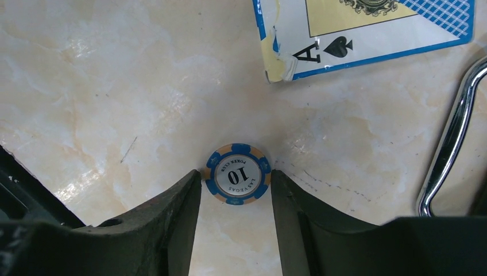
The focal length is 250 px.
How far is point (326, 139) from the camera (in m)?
0.145
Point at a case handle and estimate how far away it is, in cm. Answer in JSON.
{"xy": [453, 132], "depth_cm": 13.7}
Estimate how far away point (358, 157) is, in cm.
14.9
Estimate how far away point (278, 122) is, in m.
0.142
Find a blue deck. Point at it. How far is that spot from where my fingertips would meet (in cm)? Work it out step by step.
Where the fingertips would meet: pixel (237, 174), depth ≈ 14.9 cm
Blue deck: pixel (367, 29), depth ≈ 10.7 cm
Forward = object depth − fingertip depth = 10.7 − 14.9 = -4.2 cm
Right of the fingertips ≈ 5.8 cm
Down from the fingertips ≈ -6.9 cm
Straight-line distance = √(forward² + right² + down²) = √((-4.2)² + 5.8² + (-6.9)²) = 9.9 cm
